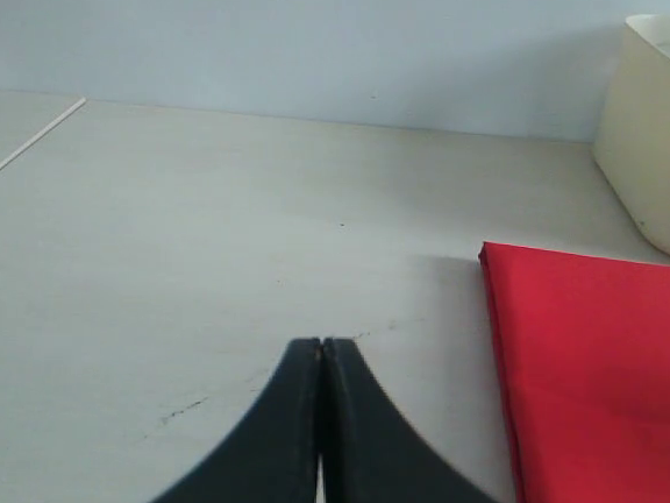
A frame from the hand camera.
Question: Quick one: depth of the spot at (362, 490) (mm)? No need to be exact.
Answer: 68 millimeters.

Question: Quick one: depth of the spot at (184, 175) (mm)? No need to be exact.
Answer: 526 millimeters.

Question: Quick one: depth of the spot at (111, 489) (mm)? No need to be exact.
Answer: 277 millimeters.

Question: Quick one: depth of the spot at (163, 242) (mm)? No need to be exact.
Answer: 438 millimeters.

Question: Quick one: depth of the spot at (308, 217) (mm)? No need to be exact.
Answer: 478 millimeters.

